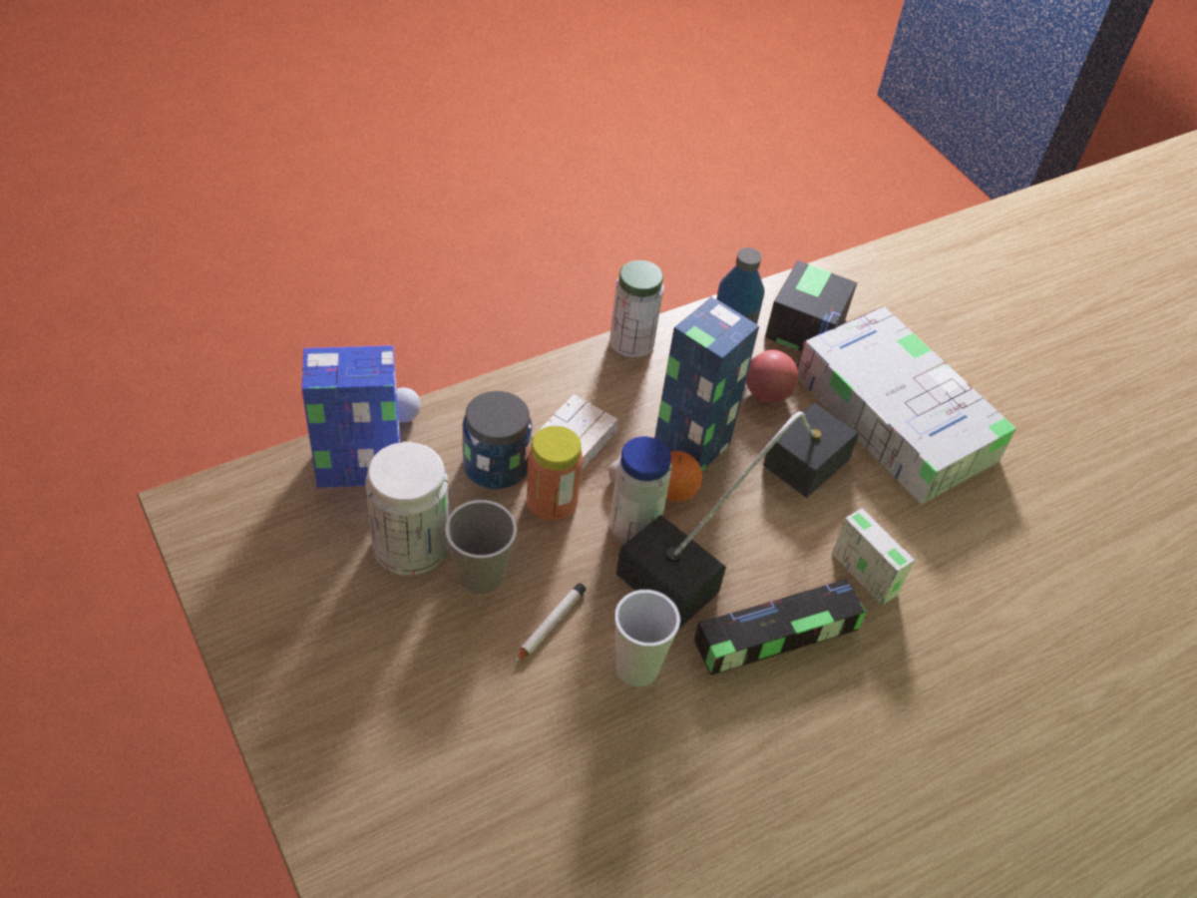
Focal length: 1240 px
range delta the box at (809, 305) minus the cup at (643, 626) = 0.30 meters
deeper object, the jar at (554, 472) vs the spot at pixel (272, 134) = The spot at pixel (272, 134)
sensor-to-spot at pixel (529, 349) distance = 2.53 meters
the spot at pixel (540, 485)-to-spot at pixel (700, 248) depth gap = 1.36 meters
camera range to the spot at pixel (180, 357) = 2.44 meters
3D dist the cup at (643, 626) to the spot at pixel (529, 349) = 1.28 meters
